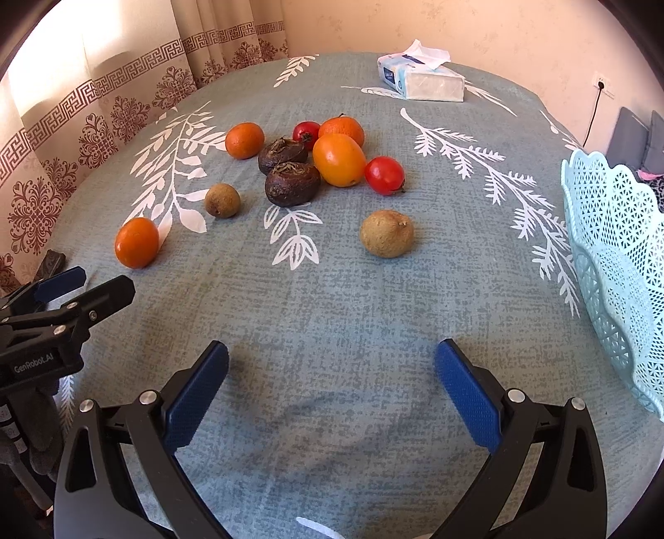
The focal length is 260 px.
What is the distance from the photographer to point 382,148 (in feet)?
0.67

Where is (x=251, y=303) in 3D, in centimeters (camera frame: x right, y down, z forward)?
(-4.2, 1.7, 13.2)

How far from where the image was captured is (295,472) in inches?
3.14

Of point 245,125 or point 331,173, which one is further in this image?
point 245,125

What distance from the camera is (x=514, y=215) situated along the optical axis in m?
0.15

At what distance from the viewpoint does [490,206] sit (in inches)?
6.11

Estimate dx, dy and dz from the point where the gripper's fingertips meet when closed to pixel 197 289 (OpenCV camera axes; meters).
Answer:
(-0.081, -0.026, 0.011)

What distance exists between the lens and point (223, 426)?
94mm

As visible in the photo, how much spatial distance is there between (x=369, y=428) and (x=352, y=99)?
0.34 metres

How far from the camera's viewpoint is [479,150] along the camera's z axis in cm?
19.5

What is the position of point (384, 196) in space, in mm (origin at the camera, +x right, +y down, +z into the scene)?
(38, -53, 170)

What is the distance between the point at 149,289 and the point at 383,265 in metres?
0.15

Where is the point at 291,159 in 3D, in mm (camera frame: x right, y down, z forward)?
(-29, -87, 183)

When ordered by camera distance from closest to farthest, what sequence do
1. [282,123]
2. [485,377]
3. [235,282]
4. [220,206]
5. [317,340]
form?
[485,377]
[317,340]
[235,282]
[220,206]
[282,123]

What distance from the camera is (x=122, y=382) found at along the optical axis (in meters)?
0.11

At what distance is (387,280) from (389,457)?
0.09m

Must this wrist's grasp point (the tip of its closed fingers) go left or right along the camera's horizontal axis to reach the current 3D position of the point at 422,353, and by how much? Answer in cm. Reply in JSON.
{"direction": "right", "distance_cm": 4.1}

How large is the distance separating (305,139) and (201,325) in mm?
170

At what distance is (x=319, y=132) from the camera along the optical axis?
0.627ft

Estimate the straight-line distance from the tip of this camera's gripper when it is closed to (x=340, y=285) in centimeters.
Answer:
3.0

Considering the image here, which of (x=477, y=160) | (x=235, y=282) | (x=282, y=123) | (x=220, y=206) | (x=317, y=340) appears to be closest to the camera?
(x=317, y=340)

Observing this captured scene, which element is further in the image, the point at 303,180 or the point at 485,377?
the point at 303,180

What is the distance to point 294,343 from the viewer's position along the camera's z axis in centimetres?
11.6

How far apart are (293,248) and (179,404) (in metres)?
0.11

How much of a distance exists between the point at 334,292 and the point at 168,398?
0.304 ft

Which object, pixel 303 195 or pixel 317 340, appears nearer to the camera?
pixel 317 340

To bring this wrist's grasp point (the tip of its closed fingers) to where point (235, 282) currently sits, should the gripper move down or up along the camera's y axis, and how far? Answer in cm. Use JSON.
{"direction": "up", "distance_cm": 3.0}
